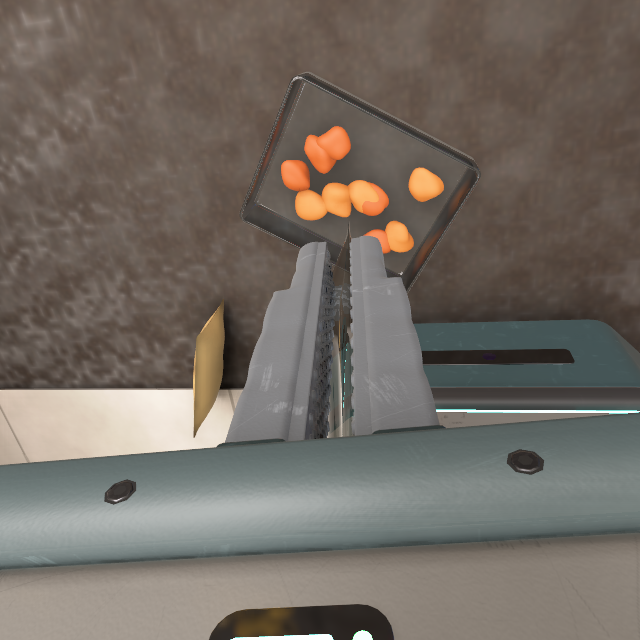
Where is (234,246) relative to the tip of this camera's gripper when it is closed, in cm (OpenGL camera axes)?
(-10.3, 5.9, -35.0)

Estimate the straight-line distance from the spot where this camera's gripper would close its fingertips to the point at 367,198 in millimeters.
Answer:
284

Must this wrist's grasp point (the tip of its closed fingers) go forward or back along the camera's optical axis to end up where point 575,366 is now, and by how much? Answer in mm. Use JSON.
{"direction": "forward", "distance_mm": 229}

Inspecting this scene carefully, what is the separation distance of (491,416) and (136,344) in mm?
444

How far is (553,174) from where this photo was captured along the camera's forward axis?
0.473 meters

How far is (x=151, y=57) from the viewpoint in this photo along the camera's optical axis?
47.5 centimetres

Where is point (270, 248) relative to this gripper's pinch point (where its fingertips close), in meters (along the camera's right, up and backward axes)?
(-0.063, 0.056, -0.345)

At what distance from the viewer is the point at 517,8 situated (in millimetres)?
415

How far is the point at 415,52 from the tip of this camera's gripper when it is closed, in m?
0.323

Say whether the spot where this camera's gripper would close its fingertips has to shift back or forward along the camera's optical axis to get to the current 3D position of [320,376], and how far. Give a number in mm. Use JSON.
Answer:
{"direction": "back", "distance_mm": 76}

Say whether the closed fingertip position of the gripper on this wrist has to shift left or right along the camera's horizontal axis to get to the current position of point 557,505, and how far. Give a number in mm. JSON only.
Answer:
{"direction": "right", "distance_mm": 20}

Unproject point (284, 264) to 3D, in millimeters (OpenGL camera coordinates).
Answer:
(-39, 61, -559)

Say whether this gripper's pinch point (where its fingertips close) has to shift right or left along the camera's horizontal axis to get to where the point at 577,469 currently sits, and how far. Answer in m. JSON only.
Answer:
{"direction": "right", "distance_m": 0.025}

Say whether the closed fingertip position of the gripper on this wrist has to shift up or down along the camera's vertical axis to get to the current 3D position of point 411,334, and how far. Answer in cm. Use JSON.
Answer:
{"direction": "down", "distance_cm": 2.5}

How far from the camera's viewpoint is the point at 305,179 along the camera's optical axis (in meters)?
0.477

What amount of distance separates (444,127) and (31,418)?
26.32 inches

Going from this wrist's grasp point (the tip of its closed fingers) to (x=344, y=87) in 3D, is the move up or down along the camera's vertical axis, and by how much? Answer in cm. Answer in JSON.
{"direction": "up", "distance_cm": 19.0}

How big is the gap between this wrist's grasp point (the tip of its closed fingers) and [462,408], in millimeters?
248

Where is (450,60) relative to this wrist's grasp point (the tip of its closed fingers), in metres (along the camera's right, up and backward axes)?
(0.103, 0.203, -0.233)

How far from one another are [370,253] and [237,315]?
434mm
